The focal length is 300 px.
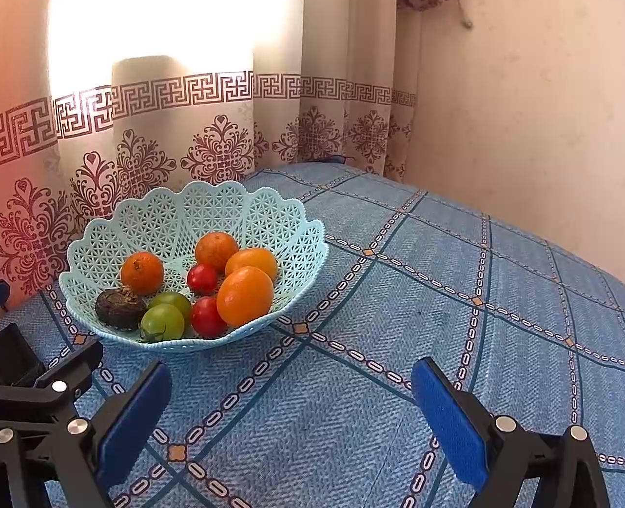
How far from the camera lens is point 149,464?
0.389 ft

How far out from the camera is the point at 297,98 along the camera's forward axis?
1.675ft

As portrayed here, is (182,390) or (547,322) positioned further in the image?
(547,322)

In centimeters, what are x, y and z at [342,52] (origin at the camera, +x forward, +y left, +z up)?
(53.7, -7.1, 43.0)

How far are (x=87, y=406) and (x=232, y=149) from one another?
1.331 feet

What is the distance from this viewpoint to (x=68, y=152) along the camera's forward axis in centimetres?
22.5

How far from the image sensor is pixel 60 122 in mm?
213

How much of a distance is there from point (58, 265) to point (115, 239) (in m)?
0.08

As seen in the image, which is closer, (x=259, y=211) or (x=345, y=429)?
(x=345, y=429)

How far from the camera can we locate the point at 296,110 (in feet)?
1.72

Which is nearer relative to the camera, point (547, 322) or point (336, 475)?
point (336, 475)

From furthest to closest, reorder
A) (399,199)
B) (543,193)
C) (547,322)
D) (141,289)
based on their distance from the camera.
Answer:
1. (543,193)
2. (399,199)
3. (547,322)
4. (141,289)

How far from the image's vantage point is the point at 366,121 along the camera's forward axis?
739mm

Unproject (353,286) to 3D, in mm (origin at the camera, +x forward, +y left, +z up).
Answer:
(268, -37, -29)

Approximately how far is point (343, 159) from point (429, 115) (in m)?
0.58

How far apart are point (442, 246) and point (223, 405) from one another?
297 mm

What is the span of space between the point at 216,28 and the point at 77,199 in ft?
1.04

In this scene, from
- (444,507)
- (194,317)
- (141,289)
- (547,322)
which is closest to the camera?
(444,507)

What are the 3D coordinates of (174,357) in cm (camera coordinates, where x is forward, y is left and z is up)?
(18.4, 9.6, -7.1)

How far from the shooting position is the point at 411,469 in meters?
0.14

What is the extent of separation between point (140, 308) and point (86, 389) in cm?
8.3

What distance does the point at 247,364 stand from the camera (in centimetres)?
19.0

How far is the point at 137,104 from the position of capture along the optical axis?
13.31 inches
